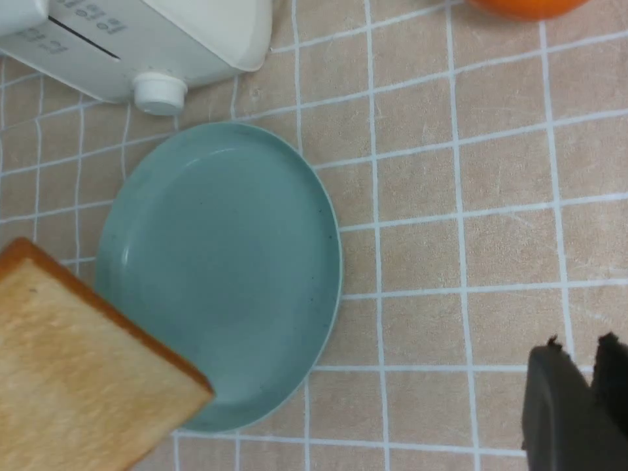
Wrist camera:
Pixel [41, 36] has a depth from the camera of 31.2 cm.
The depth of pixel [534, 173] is 29.0 cm.
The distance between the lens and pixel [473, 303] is 29.5 cm.
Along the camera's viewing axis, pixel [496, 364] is 28.5 cm out.
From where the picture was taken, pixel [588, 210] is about 27.4 cm away.
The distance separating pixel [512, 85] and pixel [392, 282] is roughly 12.0 cm.
